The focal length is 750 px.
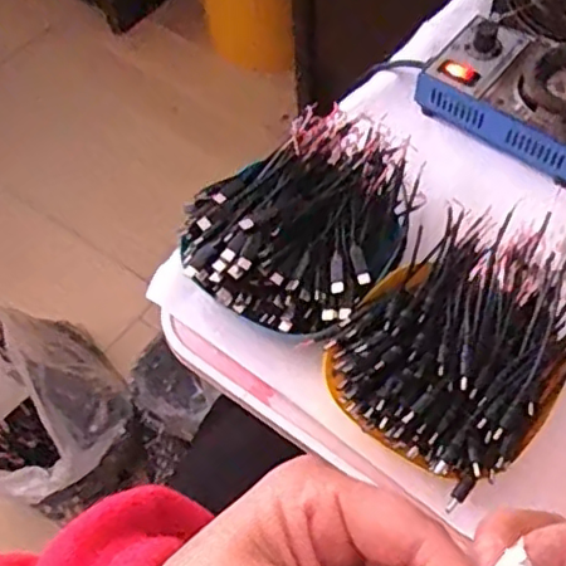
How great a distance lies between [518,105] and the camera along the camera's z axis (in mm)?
582

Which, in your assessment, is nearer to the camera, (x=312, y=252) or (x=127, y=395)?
(x=312, y=252)

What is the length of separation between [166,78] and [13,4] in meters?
0.31

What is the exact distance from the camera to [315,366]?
48.5 centimetres

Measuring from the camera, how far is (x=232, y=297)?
0.50m

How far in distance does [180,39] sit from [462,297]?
3.877 feet

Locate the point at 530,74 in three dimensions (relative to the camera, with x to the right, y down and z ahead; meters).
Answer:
(0.191, -0.161, 0.582)

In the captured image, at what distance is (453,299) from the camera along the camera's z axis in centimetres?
47.3

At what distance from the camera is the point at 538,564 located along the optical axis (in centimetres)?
21.6

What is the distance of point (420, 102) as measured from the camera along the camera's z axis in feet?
2.02

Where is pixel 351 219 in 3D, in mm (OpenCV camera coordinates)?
(47, -43, 514)

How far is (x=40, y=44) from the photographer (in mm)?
1483

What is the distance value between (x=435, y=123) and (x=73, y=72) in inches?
41.52

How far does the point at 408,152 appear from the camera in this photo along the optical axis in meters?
0.55

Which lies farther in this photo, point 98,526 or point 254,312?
point 254,312

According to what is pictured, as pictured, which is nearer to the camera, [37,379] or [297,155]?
[297,155]

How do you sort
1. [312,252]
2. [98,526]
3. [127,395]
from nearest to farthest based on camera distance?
[98,526], [312,252], [127,395]

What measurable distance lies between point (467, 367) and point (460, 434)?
0.04m

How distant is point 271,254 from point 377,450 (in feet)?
0.47

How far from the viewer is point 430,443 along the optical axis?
17.15 inches

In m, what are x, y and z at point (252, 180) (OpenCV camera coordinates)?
(-0.022, -0.073, 0.538)

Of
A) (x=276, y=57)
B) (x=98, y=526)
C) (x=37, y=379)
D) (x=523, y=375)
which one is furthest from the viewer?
(x=276, y=57)

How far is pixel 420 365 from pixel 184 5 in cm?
121.4
